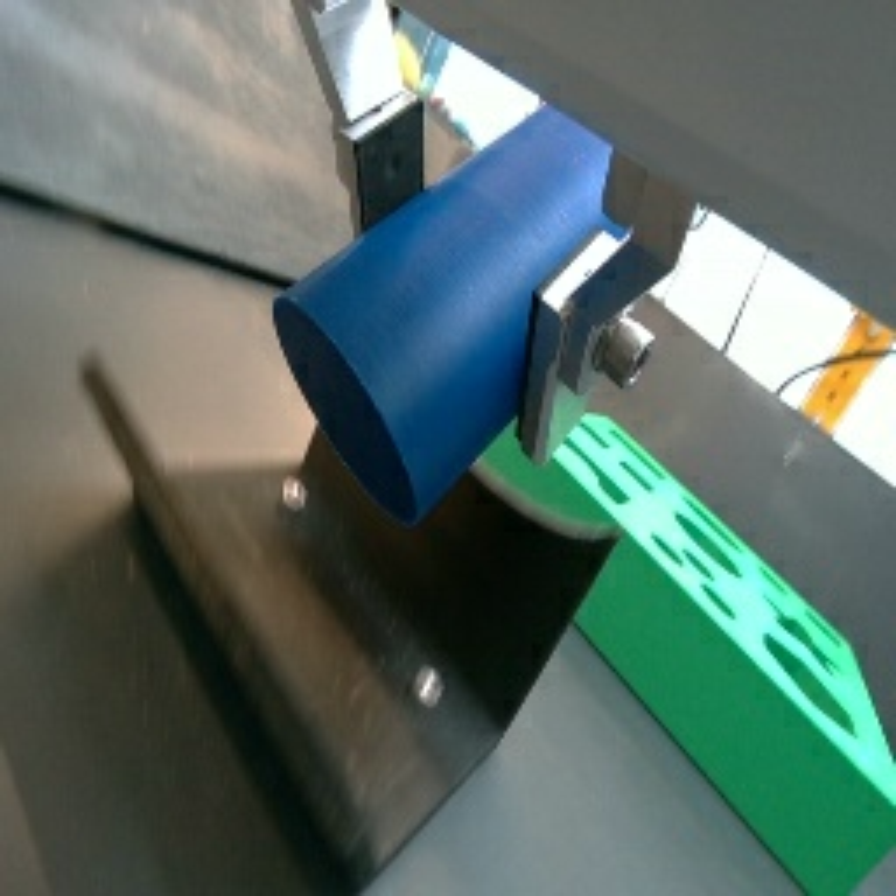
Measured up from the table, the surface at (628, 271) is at 12 cm.
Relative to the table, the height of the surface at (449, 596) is 2 cm.
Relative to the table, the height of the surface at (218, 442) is 0 cm.
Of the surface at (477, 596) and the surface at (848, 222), the surface at (848, 222) is higher.
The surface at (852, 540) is 10 cm above the table.
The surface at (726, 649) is 4 cm above the table.
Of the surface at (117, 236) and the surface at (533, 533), the surface at (533, 533) is higher.
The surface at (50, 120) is 3 cm above the table.
